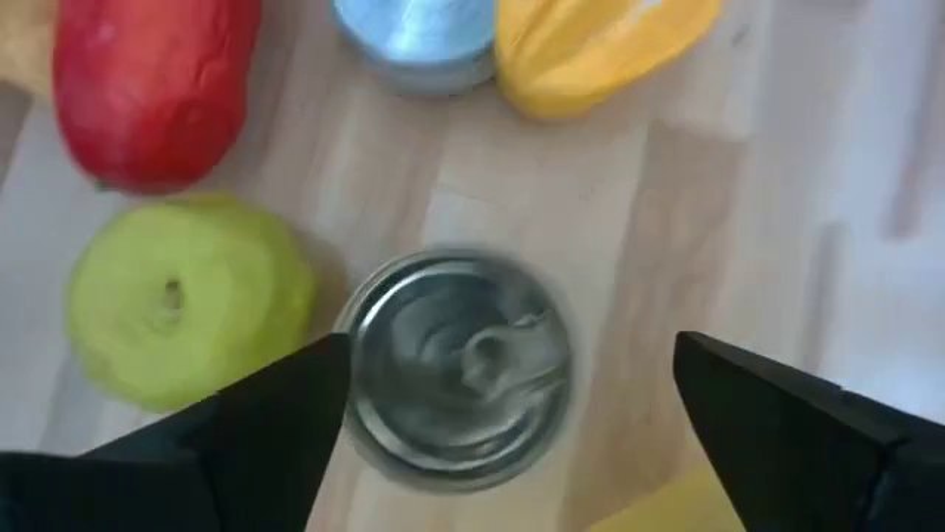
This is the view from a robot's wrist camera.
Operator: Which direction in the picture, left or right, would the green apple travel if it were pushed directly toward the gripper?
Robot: Right.
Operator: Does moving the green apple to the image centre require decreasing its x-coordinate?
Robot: No.
